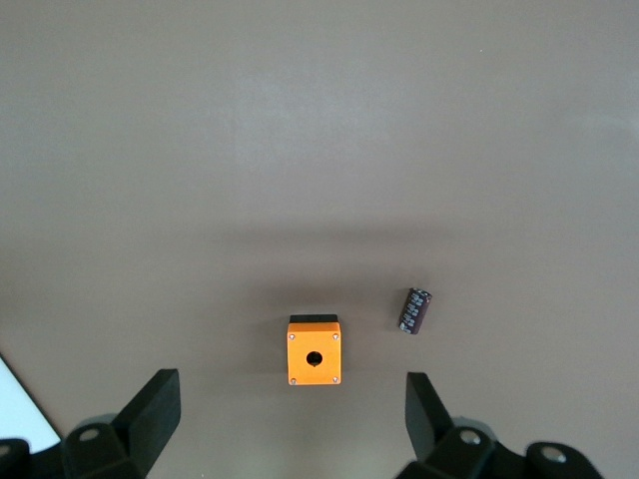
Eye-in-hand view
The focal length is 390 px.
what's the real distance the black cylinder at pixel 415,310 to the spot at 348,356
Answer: roughly 12.6 cm
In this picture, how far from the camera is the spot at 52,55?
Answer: roughly 49.7 cm
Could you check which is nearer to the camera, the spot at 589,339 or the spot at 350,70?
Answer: the spot at 350,70
